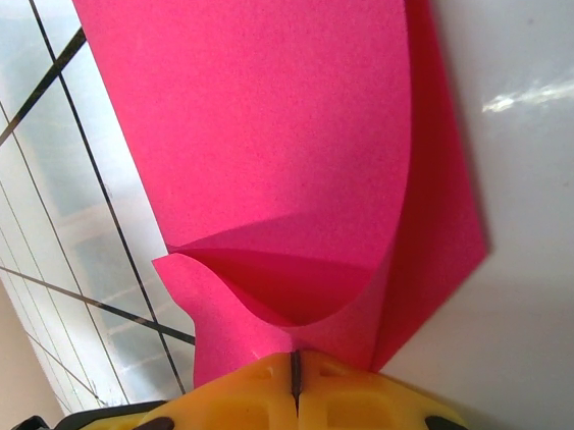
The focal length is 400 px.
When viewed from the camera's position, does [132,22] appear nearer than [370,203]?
No

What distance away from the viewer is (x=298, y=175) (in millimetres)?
74

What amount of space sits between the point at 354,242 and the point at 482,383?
0.030 meters

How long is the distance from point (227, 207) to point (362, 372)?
46 millimetres

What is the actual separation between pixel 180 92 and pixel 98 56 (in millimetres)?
41

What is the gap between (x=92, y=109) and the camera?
0.423 feet

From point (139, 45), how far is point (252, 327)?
0.074 m

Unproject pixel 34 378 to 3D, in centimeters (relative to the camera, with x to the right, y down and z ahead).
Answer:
(-36.8, 23.8, 57.7)

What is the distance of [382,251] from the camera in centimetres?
6.5

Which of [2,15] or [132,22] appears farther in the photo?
[2,15]

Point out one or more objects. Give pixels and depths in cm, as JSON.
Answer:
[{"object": "paper", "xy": [268, 129], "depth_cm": 7.5}]

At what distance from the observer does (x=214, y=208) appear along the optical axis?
0.318 ft

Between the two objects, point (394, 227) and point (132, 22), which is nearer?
point (394, 227)

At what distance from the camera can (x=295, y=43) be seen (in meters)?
0.064

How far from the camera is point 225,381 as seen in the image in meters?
0.074

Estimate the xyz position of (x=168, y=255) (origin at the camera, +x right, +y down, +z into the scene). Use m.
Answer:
(-0.036, 0.012, 0.121)

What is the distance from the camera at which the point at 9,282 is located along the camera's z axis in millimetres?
476

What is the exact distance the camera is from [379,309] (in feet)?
0.229
